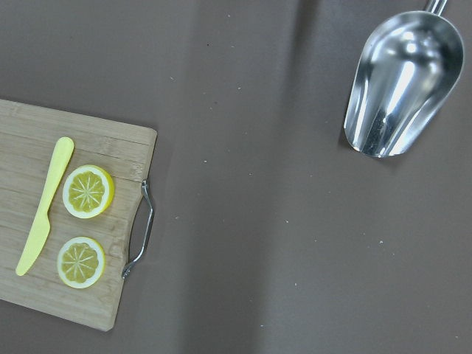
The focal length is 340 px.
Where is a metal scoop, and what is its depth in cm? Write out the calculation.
Pixel: (410, 66)
Edge pixels: (361, 55), (446, 97)
Span in pixels = sqrt((446 - 361)^2 + (97 - 55)^2) = 95 px
Physical span ≈ 9.5 cm
Depth = focal length * physical span / span in pixels = 340 * 9.5 / 95 = 34.0 cm
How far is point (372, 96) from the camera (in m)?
0.36
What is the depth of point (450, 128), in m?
0.37
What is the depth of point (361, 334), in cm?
36.7
